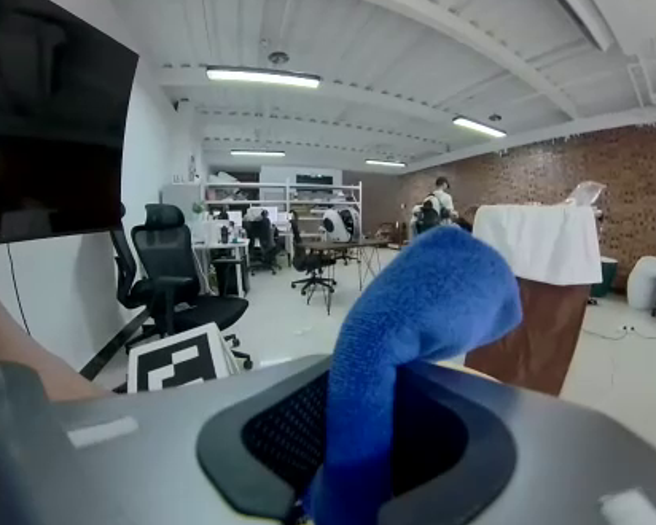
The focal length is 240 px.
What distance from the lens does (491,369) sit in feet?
2.456

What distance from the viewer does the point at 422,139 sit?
4.383m

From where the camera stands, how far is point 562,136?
7.737ft

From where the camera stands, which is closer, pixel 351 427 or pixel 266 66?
pixel 351 427

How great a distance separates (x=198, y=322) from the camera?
1.325 m

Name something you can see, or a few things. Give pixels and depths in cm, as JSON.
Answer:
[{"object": "blue cloth", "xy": [414, 303], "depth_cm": 8.2}]

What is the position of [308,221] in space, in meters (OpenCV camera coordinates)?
(-0.390, -0.775, 4.596)

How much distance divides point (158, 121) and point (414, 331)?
12.157ft

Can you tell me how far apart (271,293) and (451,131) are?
14.111 feet

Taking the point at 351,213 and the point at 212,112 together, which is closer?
the point at 351,213

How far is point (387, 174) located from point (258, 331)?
13.700 feet

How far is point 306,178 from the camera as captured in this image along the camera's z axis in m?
4.630

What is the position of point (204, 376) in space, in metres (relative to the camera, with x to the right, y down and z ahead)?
(-0.071, 0.065, 0.128)

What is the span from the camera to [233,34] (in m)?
1.743

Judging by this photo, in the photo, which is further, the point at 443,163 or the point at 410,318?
the point at 443,163

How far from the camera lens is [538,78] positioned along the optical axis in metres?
1.663

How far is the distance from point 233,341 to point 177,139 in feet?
10.143

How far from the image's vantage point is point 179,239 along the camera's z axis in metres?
1.652
